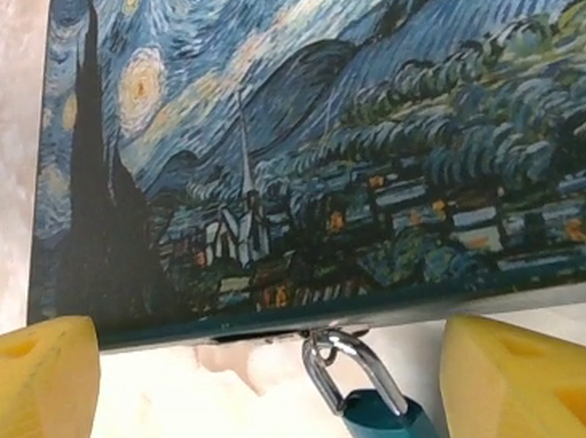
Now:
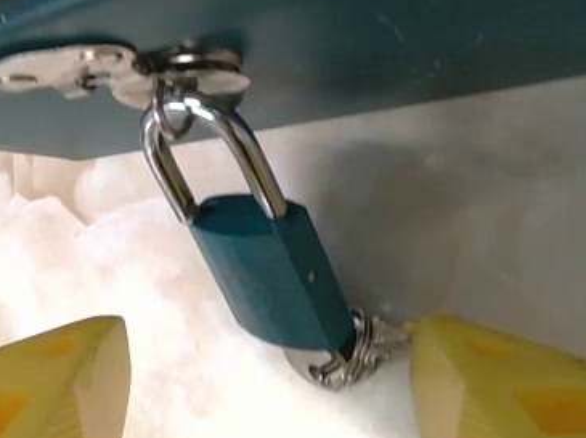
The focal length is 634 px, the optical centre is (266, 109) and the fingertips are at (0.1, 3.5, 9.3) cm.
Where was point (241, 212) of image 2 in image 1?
[374, 407]
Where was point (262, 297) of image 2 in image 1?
out of view
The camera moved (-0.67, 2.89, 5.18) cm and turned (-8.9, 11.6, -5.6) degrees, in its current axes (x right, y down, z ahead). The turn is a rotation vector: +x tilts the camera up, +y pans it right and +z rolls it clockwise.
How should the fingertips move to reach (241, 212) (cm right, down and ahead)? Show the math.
In image 1: (374, 407)
Lens distortion: small
With the camera's turn undone = (374, 407) rotated by (8.9, -11.6, 5.6) degrees = (219, 294)
Disparity in y = 294 - 212 = 82 px
Pixels from centre = 294 - 109 = 185 px
Depth = (focal length * move down - pixels from centre * move ahead) / disparity = (634 * 2.89 - 185 * 5.18) / 82 = (1832.26 - 958.3) / 82 = 873.96 / 82 = 10.7 cm
Right of the camera = (x - centre x) * depth / focal length = (241 - 266) * 10.7 / 634 = -0.4 cm
Down from the camera = (y - centre y) * depth / focal length = (212 - 109) * 10.7 / 634 = 1.7 cm
Offset = (right, down, depth) - fingertips = (-0.4, 1.7, 10.7) - (0.1, 3.5, 9.3) = (-0.5, -1.8, 1.4) cm
Would closing now pinch that exact spot? no
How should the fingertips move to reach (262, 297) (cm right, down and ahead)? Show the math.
In image 1: out of view, so can't triangulate
Depth by eye: about 10.0 cm
Right of the camera = (x - centre x) * depth / focal length = (262 - 266) * 10.0 / 634 = -0.1 cm
Down from the camera = (y - centre y) * depth / focal length = (297 - 109) * 10.0 / 634 = 3.0 cm
Offset = (right, down, depth) - fingertips = (-0.1, 3.0, 10.0) - (0.1, 3.5, 9.3) = (-0.2, -0.5, 0.7) cm
Would closing now pinch that exact spot? maybe
